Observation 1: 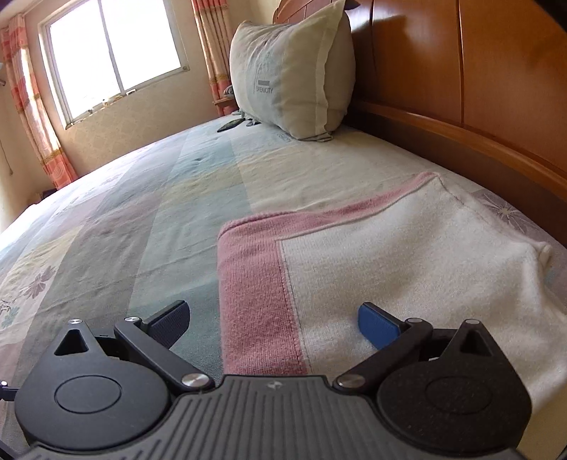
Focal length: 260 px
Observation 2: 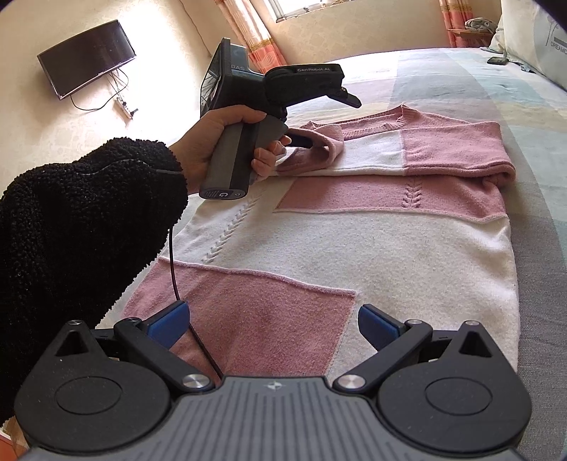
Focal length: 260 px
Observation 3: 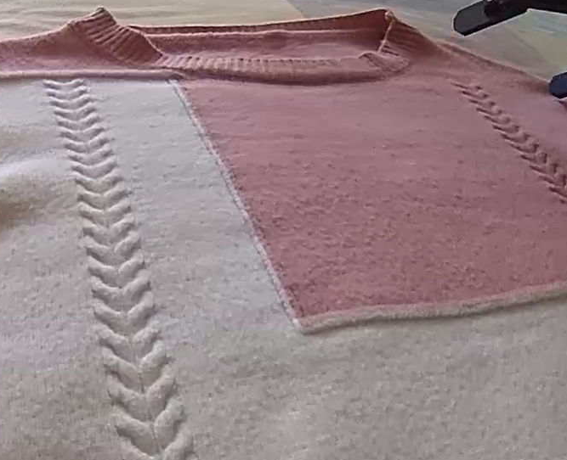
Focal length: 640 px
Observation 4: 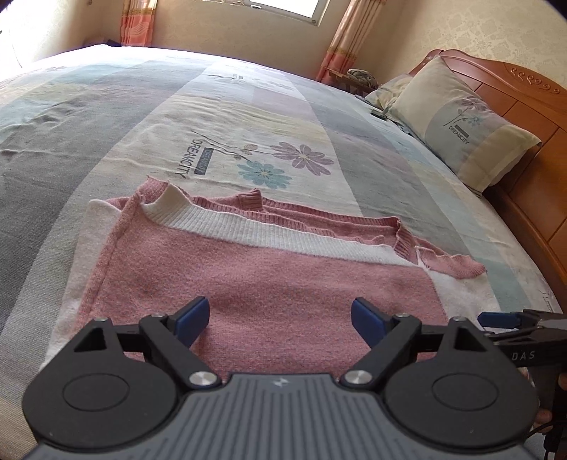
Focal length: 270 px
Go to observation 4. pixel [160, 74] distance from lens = 0.583 meters
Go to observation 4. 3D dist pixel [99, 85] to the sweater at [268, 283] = 0.627 meters
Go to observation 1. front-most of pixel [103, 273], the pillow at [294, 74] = pixel [103, 273]
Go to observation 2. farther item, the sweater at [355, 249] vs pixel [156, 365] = the sweater at [355, 249]
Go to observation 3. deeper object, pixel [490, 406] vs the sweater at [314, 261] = the sweater at [314, 261]
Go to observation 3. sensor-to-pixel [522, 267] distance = 0.254 meters
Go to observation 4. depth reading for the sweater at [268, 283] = 0.190 meters
